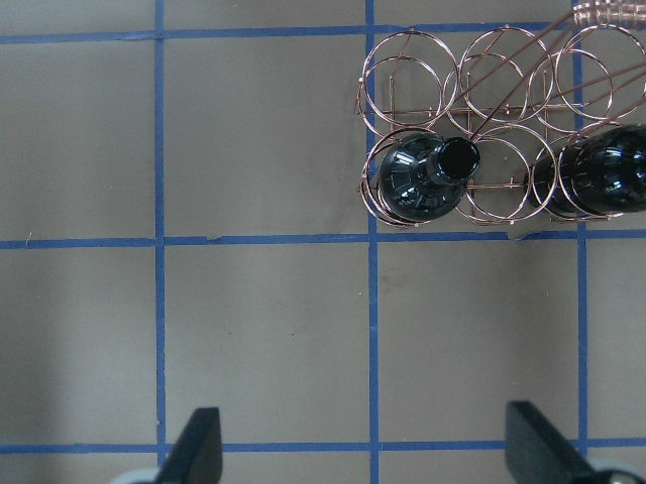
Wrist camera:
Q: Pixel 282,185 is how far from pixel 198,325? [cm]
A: 18.8 centimeters
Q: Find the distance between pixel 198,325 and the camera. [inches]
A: 21.1 inches
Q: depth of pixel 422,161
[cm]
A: 33.9 centimeters
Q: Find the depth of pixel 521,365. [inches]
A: 20.9 inches
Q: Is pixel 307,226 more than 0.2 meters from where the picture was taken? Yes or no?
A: yes
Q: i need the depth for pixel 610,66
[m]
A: 0.533 meters
